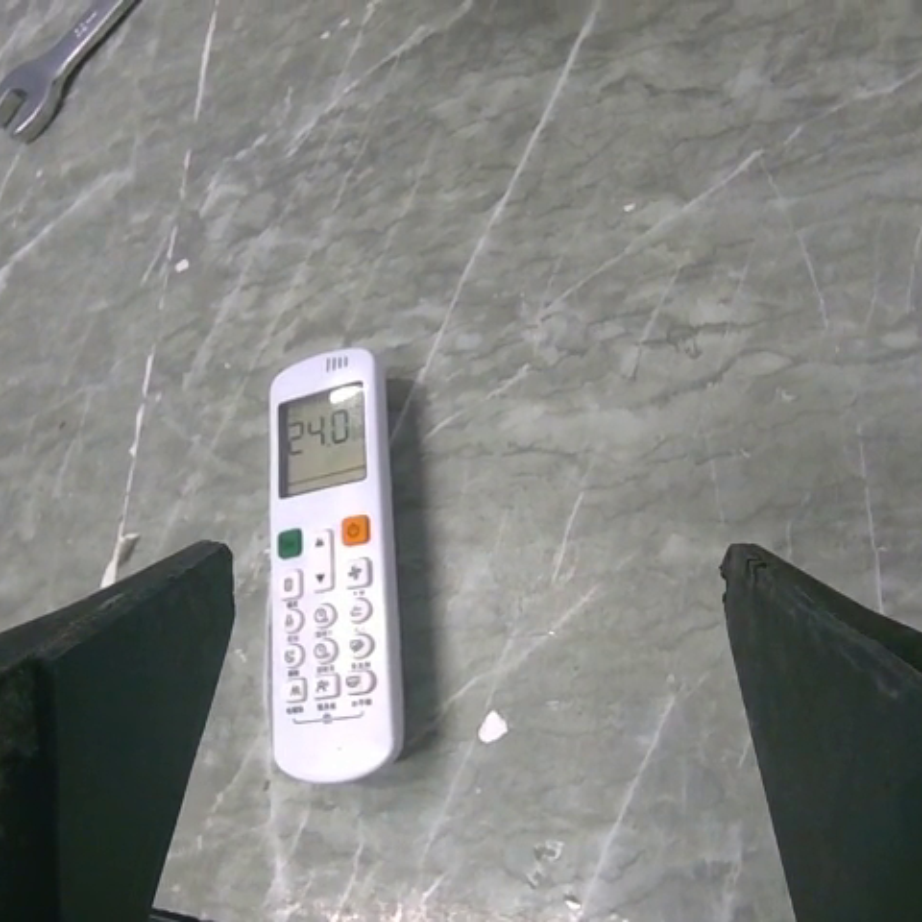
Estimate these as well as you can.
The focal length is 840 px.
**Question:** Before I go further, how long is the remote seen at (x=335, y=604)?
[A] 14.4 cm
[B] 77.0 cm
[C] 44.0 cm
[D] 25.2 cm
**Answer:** A

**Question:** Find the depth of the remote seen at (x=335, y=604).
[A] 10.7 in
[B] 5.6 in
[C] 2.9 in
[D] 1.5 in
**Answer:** A

